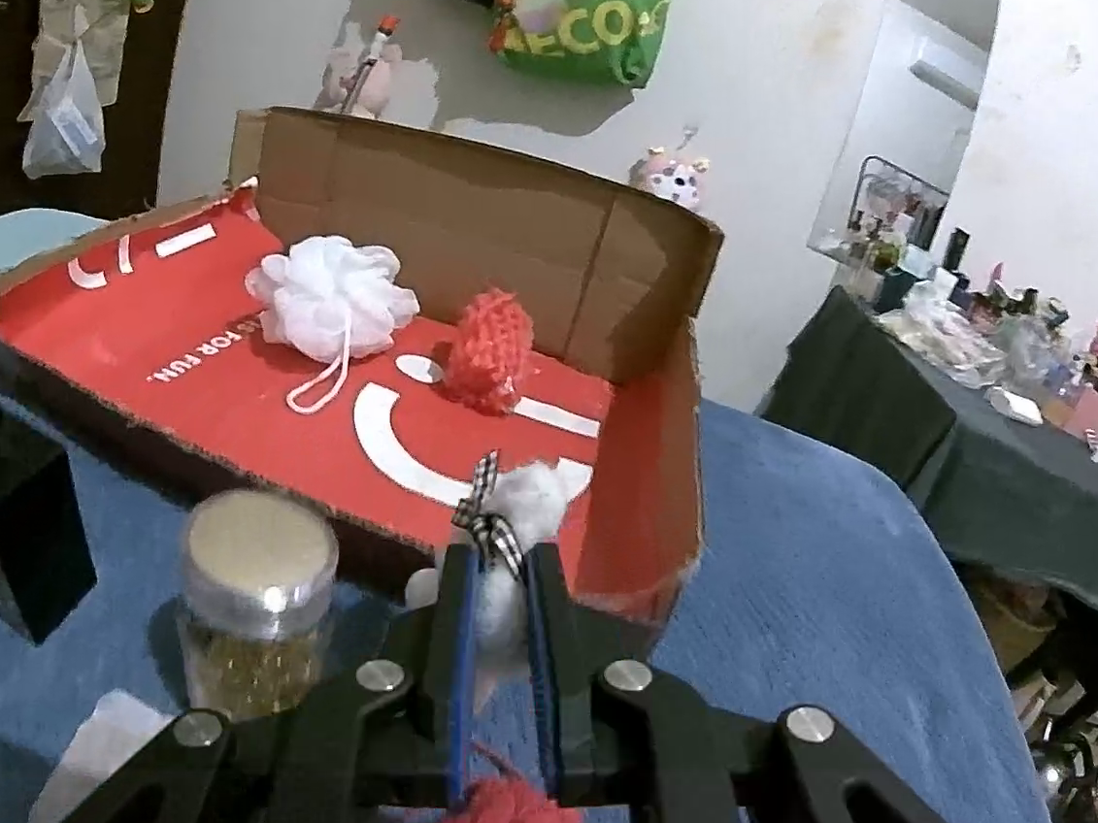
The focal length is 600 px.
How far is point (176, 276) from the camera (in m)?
0.354
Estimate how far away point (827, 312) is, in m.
1.144
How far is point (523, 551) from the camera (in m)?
0.117
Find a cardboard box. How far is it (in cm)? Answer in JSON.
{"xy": [127, 330], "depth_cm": 30.7}
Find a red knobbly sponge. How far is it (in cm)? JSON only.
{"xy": [483, 374], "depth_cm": 33.5}
